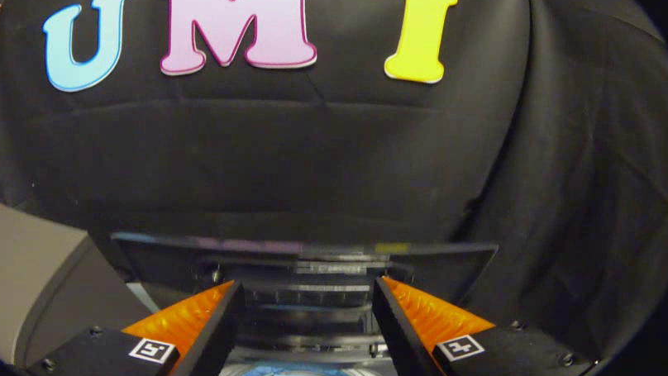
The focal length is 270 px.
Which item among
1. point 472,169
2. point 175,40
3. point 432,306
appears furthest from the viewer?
point 472,169

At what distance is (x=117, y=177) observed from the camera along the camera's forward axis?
580 millimetres

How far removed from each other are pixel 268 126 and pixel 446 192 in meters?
0.531

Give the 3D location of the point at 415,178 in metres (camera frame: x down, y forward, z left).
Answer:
(-0.026, 0.701, -0.218)

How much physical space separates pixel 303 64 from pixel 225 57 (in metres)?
0.171

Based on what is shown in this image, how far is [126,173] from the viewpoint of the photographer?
580mm

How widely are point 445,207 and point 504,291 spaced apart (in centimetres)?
38.7

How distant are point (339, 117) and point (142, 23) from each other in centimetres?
54.6

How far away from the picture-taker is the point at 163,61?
0.453m

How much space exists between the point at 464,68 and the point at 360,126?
321 mm

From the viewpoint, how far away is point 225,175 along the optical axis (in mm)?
626

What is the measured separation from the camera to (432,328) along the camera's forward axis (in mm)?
95

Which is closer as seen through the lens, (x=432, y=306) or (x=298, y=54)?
(x=432, y=306)

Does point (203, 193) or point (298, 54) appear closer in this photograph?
point (298, 54)

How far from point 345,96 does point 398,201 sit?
35.4 centimetres

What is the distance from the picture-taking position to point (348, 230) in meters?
0.767

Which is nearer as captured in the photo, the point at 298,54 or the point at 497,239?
the point at 298,54

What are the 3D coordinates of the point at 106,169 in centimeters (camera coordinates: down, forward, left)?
(-5.2, 56.3, 63.7)

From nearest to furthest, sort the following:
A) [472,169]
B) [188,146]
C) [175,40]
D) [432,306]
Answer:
1. [432,306]
2. [175,40]
3. [188,146]
4. [472,169]

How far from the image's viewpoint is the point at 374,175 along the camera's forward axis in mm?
680

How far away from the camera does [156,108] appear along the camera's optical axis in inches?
20.05

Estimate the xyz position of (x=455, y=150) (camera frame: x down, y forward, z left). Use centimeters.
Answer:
(-11.1, 67.2, -33.0)

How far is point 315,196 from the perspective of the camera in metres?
0.690
